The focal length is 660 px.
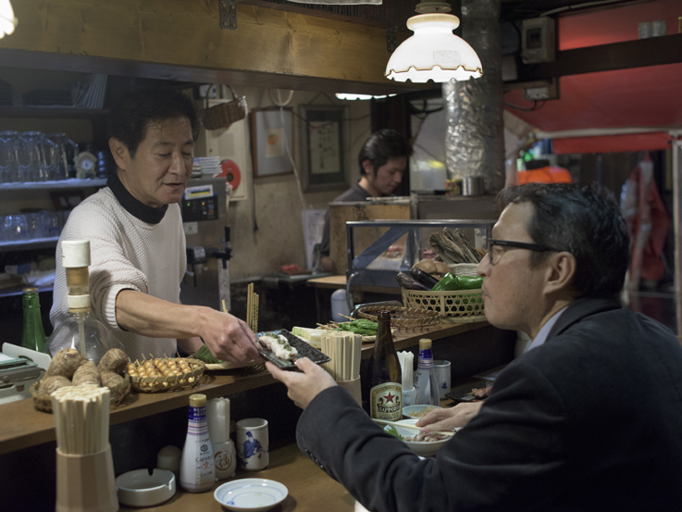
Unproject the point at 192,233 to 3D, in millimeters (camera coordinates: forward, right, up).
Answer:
(5358, -1222, 182)

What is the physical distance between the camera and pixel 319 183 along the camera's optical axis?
730 cm

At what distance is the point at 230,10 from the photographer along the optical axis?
233 cm

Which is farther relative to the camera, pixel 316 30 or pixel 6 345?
pixel 316 30

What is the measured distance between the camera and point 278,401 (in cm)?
218

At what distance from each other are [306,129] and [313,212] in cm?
90

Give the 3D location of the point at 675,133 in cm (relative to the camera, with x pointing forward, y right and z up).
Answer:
(637, 322, 118)

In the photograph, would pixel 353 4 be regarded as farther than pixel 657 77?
No

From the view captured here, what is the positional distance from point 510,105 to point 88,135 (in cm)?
414

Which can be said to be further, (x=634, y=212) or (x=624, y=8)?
(x=634, y=212)

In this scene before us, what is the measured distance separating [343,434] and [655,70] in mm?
5628

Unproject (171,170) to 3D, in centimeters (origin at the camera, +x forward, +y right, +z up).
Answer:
(236, -61, 31)

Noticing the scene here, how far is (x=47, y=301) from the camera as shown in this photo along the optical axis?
4.74m

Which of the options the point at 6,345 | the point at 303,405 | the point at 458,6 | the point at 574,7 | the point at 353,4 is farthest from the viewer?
the point at 574,7

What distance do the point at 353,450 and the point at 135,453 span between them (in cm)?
72

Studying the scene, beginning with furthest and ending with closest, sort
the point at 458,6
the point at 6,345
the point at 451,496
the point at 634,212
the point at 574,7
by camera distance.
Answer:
the point at 634,212 → the point at 574,7 → the point at 458,6 → the point at 6,345 → the point at 451,496

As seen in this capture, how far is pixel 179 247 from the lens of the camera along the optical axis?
2.77 m

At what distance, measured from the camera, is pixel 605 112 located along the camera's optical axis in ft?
22.8

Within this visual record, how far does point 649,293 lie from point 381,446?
402 inches

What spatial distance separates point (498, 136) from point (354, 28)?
2928 millimetres

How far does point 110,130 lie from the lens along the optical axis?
2.45 m

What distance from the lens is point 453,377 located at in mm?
2823

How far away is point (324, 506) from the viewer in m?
1.70
